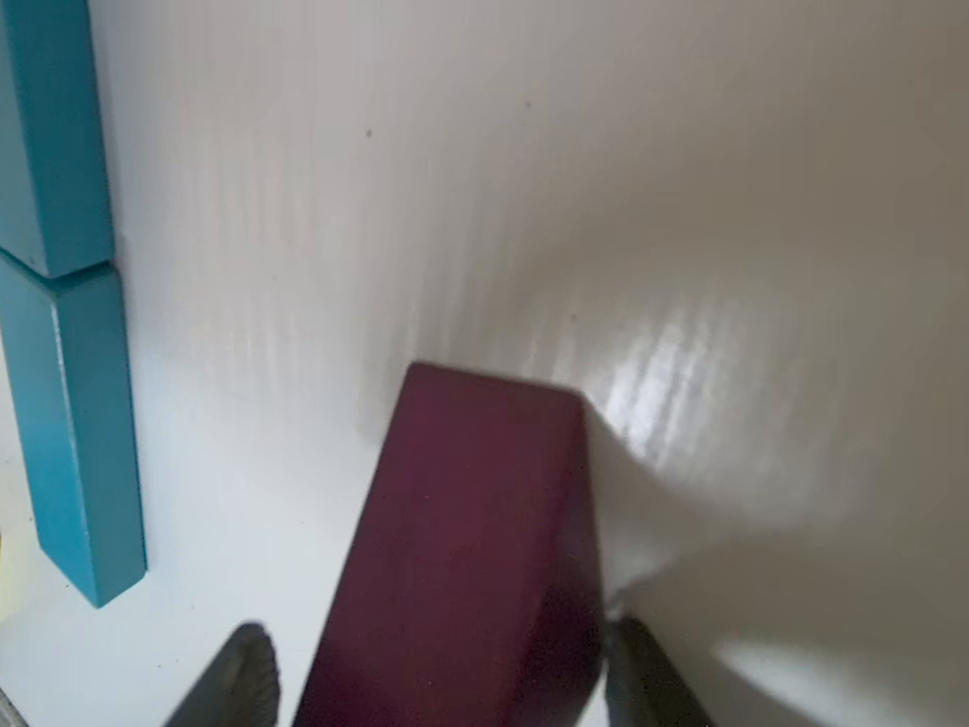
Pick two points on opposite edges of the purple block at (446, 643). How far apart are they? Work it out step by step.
Real size ≈ 3.6 cm
Endpoints: (332, 606), (590, 691)
Size in the image = √((590 - 332)² + (691 - 606)²) = 272 px
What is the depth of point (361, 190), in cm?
9.5
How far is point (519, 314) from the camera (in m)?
0.089
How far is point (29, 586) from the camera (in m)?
0.243
